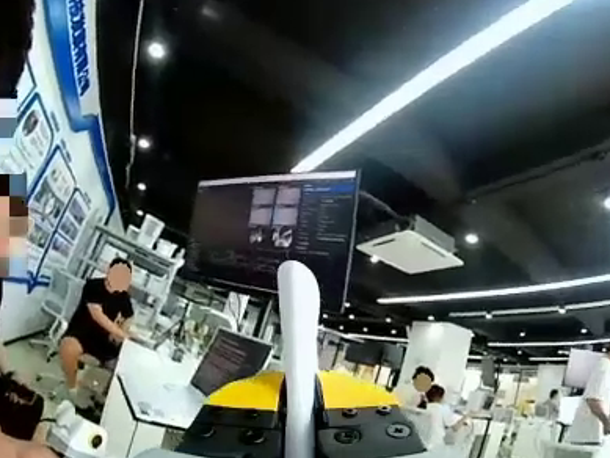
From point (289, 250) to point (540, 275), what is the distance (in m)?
4.290

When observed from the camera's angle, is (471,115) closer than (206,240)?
No

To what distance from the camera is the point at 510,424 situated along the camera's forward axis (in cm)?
384.2

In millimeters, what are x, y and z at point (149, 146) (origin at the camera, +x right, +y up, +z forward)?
(-1990, 1056, 3834)

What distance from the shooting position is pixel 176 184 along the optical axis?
178.84 inches

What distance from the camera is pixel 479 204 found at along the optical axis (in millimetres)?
2978

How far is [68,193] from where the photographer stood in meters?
2.875

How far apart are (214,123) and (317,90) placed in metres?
1.236

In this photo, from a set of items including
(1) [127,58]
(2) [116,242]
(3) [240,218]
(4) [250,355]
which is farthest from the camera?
(2) [116,242]

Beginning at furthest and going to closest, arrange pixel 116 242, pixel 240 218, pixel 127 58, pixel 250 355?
pixel 116 242 > pixel 127 58 > pixel 240 218 > pixel 250 355

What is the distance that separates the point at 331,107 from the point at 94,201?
357.9cm

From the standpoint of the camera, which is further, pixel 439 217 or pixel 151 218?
pixel 151 218

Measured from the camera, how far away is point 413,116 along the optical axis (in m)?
2.384

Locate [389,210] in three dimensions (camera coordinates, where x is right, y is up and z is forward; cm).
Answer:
(85.0, 18.0, 325.3)

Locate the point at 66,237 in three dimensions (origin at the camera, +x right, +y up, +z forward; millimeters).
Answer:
(-2922, -115, 3306)

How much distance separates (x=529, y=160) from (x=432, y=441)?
2.613m

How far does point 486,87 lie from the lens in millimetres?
1898

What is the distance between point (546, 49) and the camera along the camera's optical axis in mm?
1436

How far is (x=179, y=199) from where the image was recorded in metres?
4.958

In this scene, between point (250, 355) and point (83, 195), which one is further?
point (83, 195)

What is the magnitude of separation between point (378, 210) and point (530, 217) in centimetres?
166.5

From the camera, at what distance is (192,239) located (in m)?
1.105

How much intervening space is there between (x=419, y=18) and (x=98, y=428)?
228.5cm
